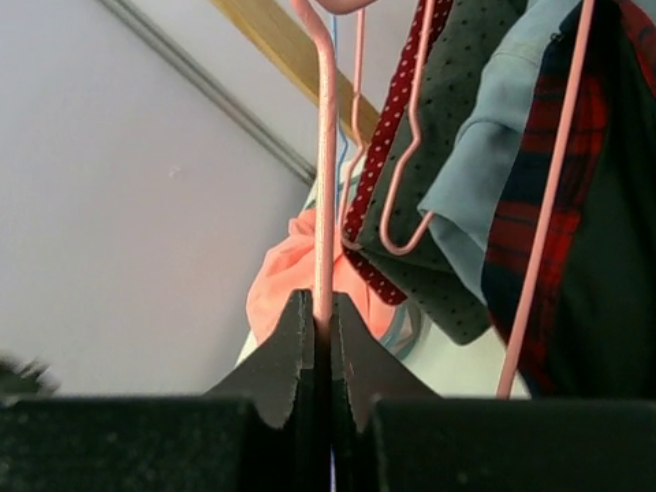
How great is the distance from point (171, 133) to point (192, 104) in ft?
0.25

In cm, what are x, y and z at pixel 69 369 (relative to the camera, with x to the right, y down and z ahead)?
(-41.5, 19.8, 85.9)

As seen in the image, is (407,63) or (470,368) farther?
(470,368)

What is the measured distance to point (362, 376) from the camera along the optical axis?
0.09m

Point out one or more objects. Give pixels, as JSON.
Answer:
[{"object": "pink hanger", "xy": [327, 145]}]

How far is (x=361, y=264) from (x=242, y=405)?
1.371 feet

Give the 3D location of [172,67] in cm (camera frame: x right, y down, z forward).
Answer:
(-29.7, -34.1, 101.4)

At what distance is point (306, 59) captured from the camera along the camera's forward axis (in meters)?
0.55

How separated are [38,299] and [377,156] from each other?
2.100ft

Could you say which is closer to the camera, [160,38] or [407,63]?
[407,63]

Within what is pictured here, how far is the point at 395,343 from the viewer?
0.72m

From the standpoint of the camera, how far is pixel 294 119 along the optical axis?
1.09 meters

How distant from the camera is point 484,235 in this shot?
1.181 feet

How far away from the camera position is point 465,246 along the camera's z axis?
39.2 centimetres

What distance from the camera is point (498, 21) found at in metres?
0.45

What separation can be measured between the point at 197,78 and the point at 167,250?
1.116 ft

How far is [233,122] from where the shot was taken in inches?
43.50

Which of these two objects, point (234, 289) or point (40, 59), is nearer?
point (40, 59)
